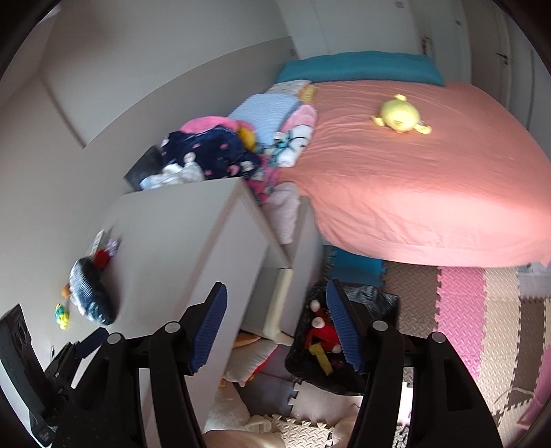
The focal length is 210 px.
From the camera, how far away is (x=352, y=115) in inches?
35.79

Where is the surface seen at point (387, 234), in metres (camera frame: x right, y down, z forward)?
(0.420, 0.003, 0.722)

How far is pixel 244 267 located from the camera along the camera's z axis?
1.267ft

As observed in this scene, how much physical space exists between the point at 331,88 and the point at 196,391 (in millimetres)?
1714

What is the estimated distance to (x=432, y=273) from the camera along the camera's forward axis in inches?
30.96

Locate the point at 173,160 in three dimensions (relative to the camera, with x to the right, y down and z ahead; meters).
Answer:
(-0.349, -0.244, 0.619)

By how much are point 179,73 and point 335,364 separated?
1.37 meters

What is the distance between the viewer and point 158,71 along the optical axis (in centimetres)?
56.2

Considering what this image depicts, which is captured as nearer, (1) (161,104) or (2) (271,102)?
(1) (161,104)

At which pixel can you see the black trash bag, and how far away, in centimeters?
[382,303], 64.6 centimeters

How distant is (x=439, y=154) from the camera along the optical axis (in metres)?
0.59

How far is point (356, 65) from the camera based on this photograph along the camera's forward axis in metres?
1.16

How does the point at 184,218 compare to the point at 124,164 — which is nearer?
the point at 184,218

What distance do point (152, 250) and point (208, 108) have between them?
2.780 ft

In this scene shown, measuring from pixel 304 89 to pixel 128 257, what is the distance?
1.40m

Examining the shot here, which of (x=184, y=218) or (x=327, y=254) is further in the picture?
(x=327, y=254)

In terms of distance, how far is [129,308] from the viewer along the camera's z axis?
0.26 meters

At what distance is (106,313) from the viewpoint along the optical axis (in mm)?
244

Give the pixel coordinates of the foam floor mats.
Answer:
(482, 311)
